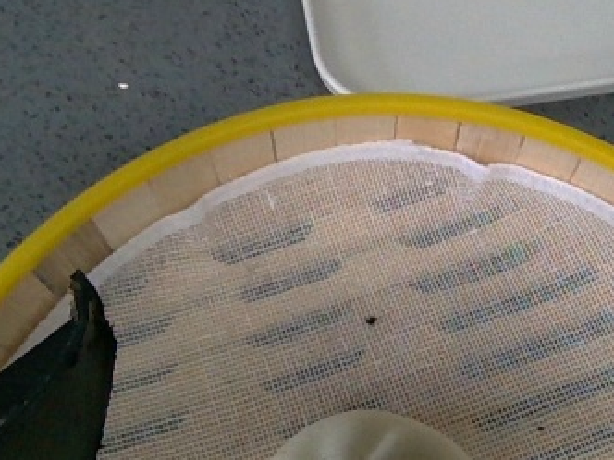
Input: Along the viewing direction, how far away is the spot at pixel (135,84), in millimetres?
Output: The depth is 281 mm.
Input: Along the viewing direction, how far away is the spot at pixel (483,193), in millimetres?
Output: The depth is 212 mm.
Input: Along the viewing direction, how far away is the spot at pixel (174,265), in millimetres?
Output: The depth is 212 mm.
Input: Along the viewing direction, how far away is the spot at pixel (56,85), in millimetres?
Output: The depth is 285 mm.
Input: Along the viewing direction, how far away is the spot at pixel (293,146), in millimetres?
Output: The depth is 206 mm.
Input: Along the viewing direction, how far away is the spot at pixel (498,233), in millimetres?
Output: The depth is 214 mm.
